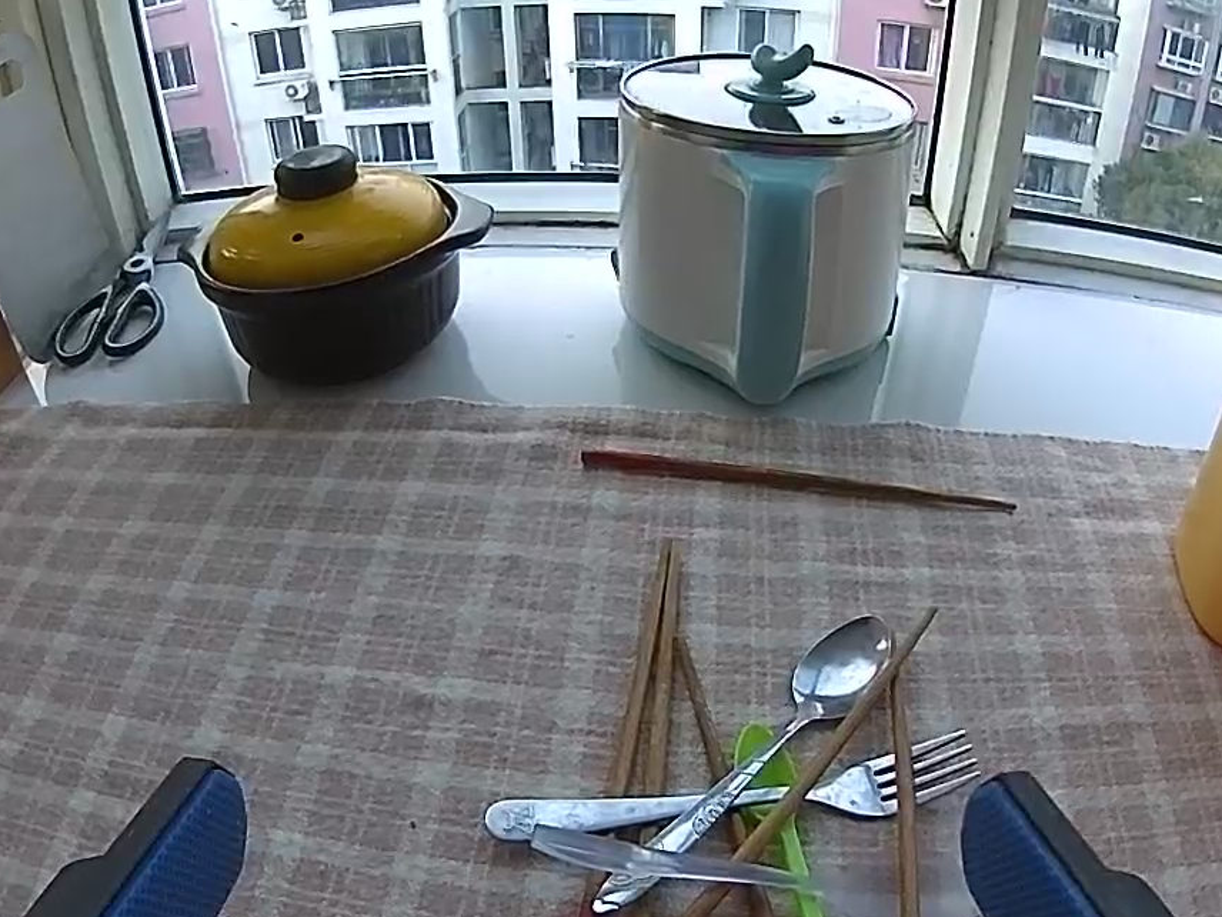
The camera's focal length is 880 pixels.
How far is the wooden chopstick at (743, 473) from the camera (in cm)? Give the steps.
Actual size ≈ 22.1 cm
Edge pixels: (581, 456), (1014, 502)
Size in the image = √((1014 − 581)² + (502 − 456)²) = 435 px
Depth = focal length × actual size / size in the image = 880 × 22.1 / 435 = 44.7 cm
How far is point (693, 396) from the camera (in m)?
0.485
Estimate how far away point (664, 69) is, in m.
0.478
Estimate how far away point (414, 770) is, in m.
0.319
